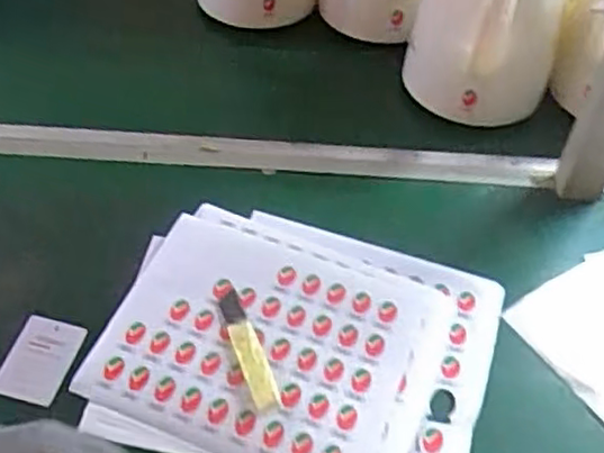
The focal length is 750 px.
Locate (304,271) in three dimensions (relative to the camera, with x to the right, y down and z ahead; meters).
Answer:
(0.001, 0.036, 0.611)

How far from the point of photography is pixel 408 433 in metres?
0.542

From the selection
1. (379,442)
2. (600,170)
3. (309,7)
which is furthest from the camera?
(309,7)

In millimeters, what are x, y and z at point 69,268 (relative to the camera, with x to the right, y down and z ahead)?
(-193, 34, 611)

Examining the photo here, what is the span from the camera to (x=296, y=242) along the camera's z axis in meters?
0.630

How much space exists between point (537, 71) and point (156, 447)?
0.544 metres

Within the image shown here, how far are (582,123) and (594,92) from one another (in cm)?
3.8

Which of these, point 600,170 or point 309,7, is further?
point 309,7

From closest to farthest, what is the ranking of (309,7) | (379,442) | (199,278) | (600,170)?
(379,442) → (199,278) → (600,170) → (309,7)

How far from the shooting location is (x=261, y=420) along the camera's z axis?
1.771 ft

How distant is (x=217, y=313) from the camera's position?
587 mm

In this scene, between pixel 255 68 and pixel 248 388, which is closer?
pixel 248 388

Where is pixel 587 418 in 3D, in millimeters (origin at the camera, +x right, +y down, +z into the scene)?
(209, 141, 565)

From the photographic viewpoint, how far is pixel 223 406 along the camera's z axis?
1.781 ft

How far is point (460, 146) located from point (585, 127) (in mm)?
109

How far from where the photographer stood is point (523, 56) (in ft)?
2.518

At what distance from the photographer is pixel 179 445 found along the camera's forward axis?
53.0cm

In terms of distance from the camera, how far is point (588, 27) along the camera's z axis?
0.666 metres

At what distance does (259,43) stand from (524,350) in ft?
1.368

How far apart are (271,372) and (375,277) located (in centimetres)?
12.5

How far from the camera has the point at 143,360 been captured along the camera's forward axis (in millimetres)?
561

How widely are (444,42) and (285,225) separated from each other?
24.5cm

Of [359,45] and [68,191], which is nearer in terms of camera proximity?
[68,191]
